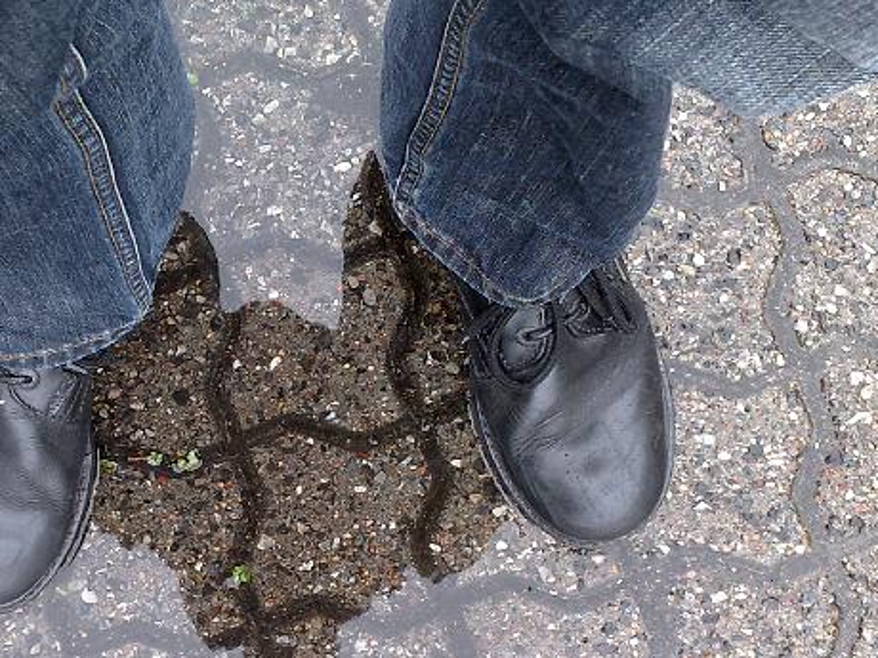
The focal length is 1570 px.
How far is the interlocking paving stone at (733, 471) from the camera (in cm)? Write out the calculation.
Edges: (771, 386), (771, 563)
Actual size: about 10.6 cm
Size in pixels = 563 - 386 = 177 px
Depth = focal length * actual size / size in pixels = 1570 * 10.6 / 177 = 94.0 cm
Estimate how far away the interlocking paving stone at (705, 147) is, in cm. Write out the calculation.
Edges: (701, 96), (701, 192)
Actual size: about 5.9 cm
Size in pixels = 192 - 96 = 96 px
Depth = focal length * actual size / size in pixels = 1570 * 5.9 / 96 = 96.5 cm
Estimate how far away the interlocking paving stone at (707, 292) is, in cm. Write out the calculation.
Edges: (735, 207), (735, 379)
Actual size: about 10.4 cm
Size in pixels = 379 - 207 = 172 px
Depth = focal length * actual size / size in pixels = 1570 * 10.4 / 172 = 94.9 cm
